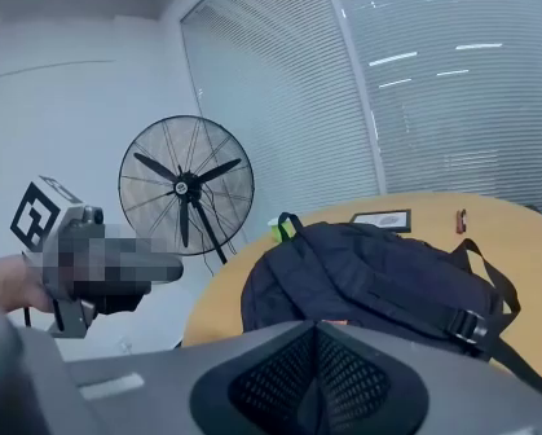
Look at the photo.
Locate a backpack with one point. -> (378, 268)
Taking depth into account, what's the distance between point (384, 325) and point (251, 143)? -> 1226 mm
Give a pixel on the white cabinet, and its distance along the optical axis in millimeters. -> No white cabinet in this image
